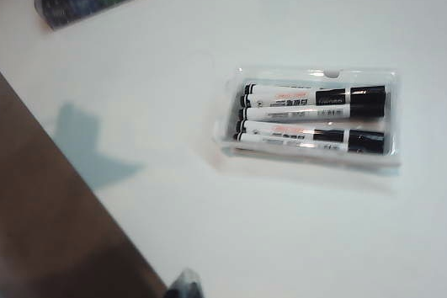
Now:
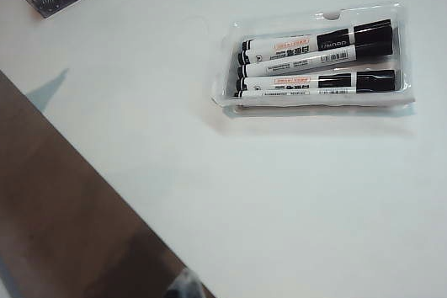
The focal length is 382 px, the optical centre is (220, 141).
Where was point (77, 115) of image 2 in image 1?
[78, 134]
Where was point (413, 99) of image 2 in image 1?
[399, 164]
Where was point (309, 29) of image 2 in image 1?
[309, 82]
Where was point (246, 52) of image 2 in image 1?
[248, 96]
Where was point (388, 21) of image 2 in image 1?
[382, 87]
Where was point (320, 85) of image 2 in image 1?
[314, 138]
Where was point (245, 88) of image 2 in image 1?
[244, 131]
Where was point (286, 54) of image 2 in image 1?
[286, 103]
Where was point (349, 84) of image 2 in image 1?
[342, 140]
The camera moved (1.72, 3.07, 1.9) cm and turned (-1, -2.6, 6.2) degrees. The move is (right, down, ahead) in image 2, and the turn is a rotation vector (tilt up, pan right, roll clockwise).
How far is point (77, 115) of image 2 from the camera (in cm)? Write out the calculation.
Same point in image 1: (78, 134)
Lens distortion: small
Corrected for the turn = (78, 134) rotated by (1, 2.6, -6.2) degrees = (97, 142)
Shift in y = 142 − 115 = 27 px
Pixels from centre = 142 − 141 = 1 px
Depth = (focal length × move down − pixels from centre × move ahead) ÷ shift = (382 × 3.07 − 1 × 1.9) ÷ 27 = (1172.74 − 1.9) ÷ 27 = 1170.84 ÷ 27 = 43.4 cm
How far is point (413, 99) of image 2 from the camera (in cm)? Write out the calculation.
Same point in image 1: (399, 164)
Lens distortion: small
Corrected for the turn = (399, 164) rotated by (1, 2.6, -6.2) degrees = (422, 137)
Shift in y = 137 − 99 = 38 px
Pixels from centre = 137 − 141 = -4 px
Depth = (focal length × move down − pixels from centre × move ahead) ÷ shift = (382 × 3.07 − (-4) × 1.9) ÷ 38 = (1172.74 − (-7.6)) ÷ 38 = 1180.34 ÷ 38 = 31.1 cm
